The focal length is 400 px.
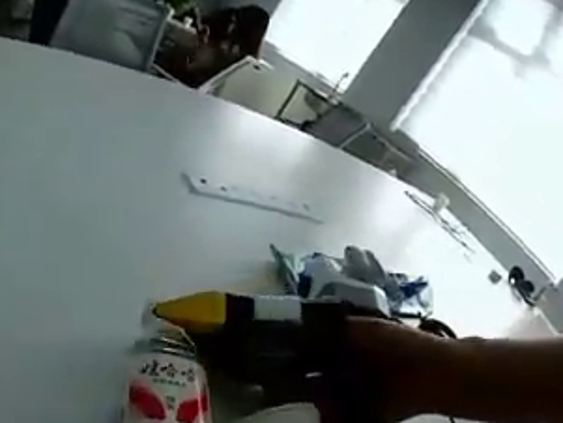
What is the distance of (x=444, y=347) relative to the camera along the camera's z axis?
0.826 feet

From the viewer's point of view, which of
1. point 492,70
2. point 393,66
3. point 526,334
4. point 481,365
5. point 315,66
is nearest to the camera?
point 481,365

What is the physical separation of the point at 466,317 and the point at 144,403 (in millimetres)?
790

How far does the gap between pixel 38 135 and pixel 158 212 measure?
0.667 ft

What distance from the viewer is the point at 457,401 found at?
0.779ft

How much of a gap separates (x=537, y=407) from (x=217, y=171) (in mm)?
566

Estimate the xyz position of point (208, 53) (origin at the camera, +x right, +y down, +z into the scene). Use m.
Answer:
(-0.390, -0.896, 2.057)

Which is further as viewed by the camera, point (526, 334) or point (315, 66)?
point (315, 66)

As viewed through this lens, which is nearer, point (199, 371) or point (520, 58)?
point (199, 371)

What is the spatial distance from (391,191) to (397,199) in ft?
0.276

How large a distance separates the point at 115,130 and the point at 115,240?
28.6 centimetres

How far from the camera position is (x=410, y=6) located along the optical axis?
10.156ft

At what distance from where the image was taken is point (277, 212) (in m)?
0.645

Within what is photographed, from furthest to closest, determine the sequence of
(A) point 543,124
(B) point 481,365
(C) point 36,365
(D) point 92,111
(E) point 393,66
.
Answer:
(E) point 393,66
(A) point 543,124
(D) point 92,111
(B) point 481,365
(C) point 36,365

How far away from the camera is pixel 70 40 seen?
4.319 ft

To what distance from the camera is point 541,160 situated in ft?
7.353

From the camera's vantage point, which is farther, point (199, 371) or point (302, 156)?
point (302, 156)

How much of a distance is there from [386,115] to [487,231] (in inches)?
49.39

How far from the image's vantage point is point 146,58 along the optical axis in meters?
1.548

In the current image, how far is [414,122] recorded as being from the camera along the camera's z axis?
2.992 meters

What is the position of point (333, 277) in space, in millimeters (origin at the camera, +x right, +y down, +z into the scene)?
(41, 51, 302)

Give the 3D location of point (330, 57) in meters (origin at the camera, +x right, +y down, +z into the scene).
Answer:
(0.487, -1.562, 3.731)

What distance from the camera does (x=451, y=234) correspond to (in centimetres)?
153.6
